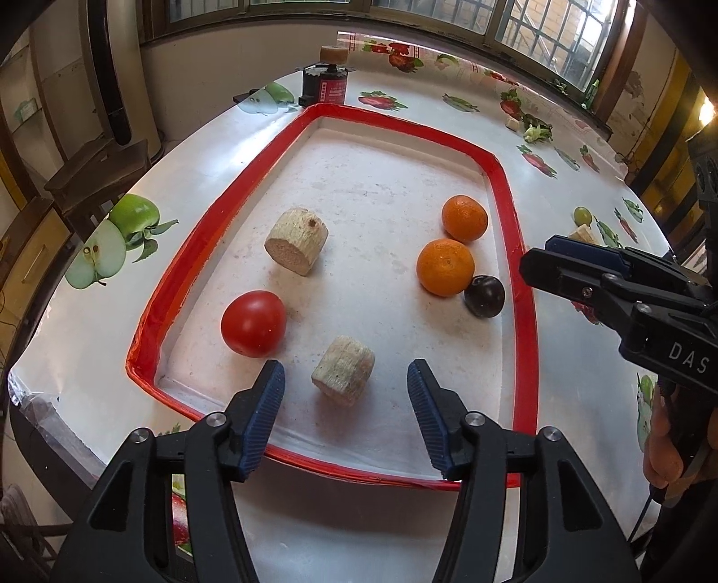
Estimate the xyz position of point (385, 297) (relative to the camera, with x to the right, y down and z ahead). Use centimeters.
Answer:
(2.4, 0.2, 16.5)

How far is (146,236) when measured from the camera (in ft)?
0.54

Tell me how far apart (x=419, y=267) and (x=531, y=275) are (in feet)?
0.22

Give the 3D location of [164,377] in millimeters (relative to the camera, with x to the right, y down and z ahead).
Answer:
(-99, 46, 123)

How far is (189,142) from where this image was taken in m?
0.21

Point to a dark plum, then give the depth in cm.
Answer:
(483,296), 14.9 cm

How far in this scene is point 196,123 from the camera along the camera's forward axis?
1.41 metres

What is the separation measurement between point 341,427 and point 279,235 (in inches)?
4.06

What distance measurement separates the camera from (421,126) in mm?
243

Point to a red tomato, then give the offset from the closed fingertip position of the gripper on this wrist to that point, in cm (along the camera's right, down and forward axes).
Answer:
(254, 323), offset (-4.0, -2.2, -1.2)

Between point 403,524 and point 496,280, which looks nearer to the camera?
point 403,524

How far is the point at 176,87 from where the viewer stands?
1145 millimetres

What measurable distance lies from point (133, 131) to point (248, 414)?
1965 mm

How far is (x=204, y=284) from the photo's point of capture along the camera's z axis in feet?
0.51

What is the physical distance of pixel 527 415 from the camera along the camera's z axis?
0.372ft

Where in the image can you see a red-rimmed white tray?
(516, 215)

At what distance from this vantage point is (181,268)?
0.438 ft

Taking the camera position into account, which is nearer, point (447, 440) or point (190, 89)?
point (447, 440)

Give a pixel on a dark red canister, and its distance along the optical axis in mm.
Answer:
(324,86), 267 mm

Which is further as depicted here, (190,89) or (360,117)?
(190,89)

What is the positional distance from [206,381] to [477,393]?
0.15 meters
